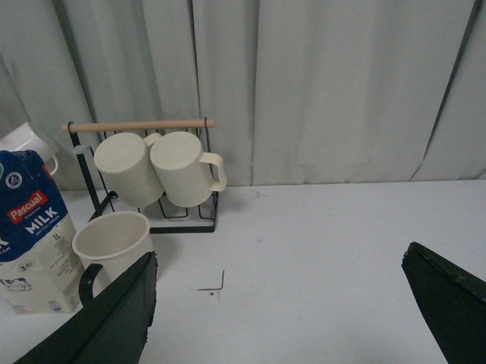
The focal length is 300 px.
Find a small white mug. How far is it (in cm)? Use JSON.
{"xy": [114, 239], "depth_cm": 43.9}
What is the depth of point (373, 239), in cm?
50.2
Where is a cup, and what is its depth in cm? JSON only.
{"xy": [181, 163], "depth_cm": 42.2}
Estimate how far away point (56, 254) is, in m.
0.366
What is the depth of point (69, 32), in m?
0.476
